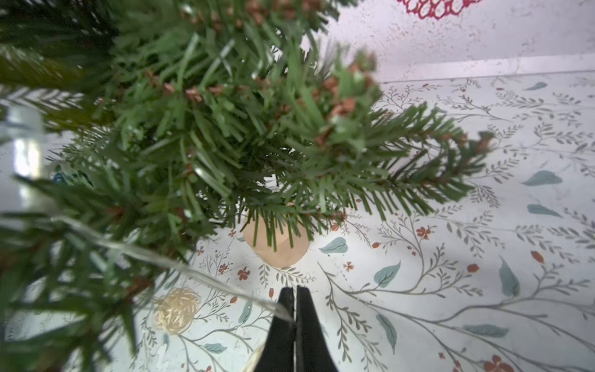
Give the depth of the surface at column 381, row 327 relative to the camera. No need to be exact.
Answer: 19 cm
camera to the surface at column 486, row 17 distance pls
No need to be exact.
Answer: 33 cm
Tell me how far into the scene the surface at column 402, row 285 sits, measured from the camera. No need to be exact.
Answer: 20 cm
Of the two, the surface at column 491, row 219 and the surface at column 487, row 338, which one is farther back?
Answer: The surface at column 491, row 219
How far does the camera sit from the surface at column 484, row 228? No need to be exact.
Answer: 21 cm
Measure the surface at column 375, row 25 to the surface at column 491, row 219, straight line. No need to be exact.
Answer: 39 cm
